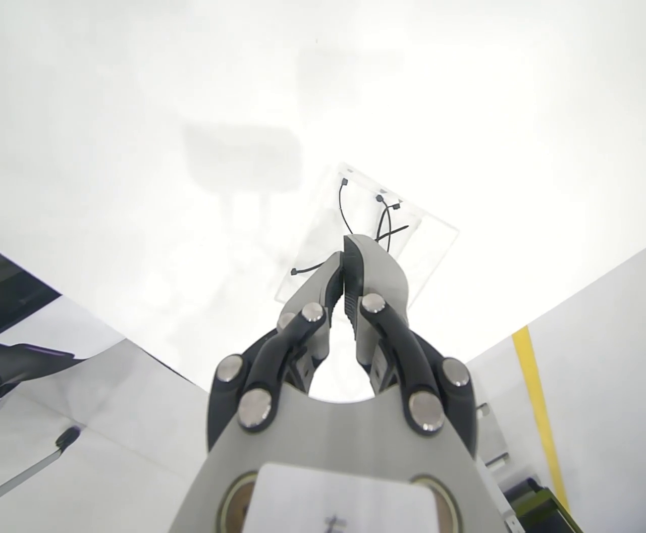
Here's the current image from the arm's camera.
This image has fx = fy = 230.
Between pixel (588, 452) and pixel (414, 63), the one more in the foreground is pixel (414, 63).
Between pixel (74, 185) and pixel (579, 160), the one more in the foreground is pixel (74, 185).
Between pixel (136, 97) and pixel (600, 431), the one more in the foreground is pixel (136, 97).
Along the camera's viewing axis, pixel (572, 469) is 200.0 cm out.
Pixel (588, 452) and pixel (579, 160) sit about 321.0 cm from each other.
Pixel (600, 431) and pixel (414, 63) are 319.4 cm apart.
